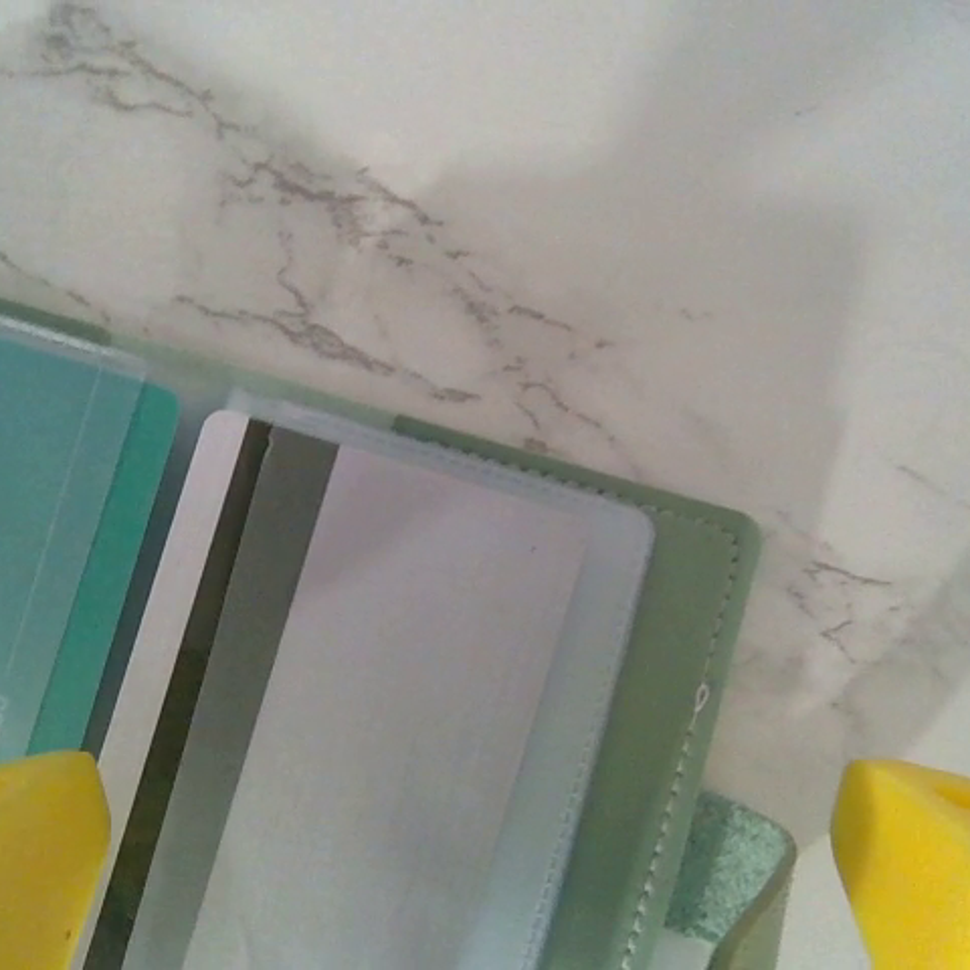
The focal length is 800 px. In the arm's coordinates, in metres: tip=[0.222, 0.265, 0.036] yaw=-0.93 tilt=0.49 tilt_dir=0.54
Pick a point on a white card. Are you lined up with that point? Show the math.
White card: pixel (386, 708)
Spot straight below the gripper: (465, 756)
Gap right in the image ≈ -0.011 m
Gap up in the image ≈ 0.007 m
Image right, in the arm's axes = (cos(yaw), sin(yaw)) = (cos(-0.93), sin(-0.93)) = (0.598, -0.802)
Image up, in the arm's axes = (-sin(yaw), cos(yaw)) = (0.802, 0.598)
Move = gap right * image right + gap up * image up = -0.011 * (0.598, -0.802) + 0.007 * (0.802, 0.598) = (-0.001, 0.013) m
Goal = tip + move = (0.222, 0.265) + (-0.001, 0.013) = (0.221, 0.278) m
Distance to move = sqrt((-0.001)^2 + 0.013^2) = 0.013 m
Lined up (within 0.02 m)? 0.013 < 0.02, so yes
